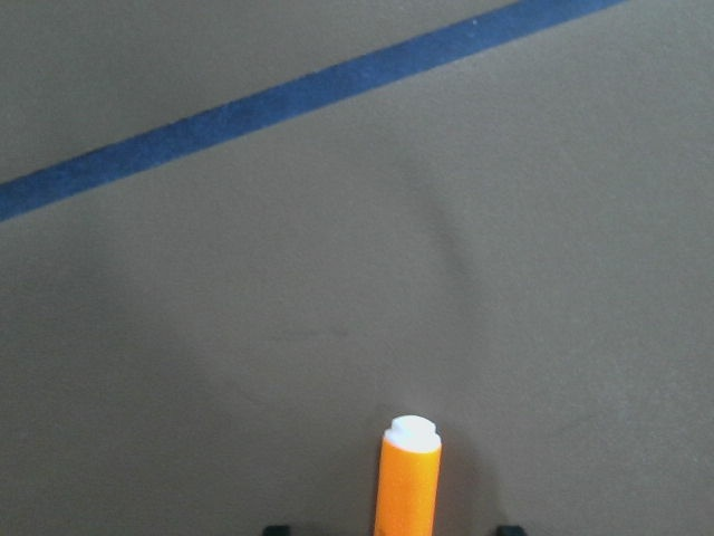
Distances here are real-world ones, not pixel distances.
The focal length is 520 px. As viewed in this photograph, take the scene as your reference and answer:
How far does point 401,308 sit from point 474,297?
21 millimetres

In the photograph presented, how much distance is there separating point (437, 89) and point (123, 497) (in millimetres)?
148

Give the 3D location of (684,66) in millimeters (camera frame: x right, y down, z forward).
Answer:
(95, -59, 150)

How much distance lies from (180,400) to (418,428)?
68 millimetres

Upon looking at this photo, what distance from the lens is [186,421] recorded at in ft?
0.489

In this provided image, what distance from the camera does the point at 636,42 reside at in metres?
0.150

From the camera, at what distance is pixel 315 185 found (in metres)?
0.149

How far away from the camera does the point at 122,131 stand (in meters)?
0.148

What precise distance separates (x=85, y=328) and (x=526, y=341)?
0.127 metres

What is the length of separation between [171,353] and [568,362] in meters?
0.114

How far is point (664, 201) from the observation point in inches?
5.91

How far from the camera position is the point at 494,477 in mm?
150

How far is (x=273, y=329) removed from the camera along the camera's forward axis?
14.9cm

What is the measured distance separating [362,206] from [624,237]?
0.250 ft

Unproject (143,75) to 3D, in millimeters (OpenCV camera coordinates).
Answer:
(-61, -56, 148)

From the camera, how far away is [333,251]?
0.149 metres

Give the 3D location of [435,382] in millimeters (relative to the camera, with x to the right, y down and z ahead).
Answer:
(23, 32, 150)

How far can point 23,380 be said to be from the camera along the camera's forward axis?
0.148 meters
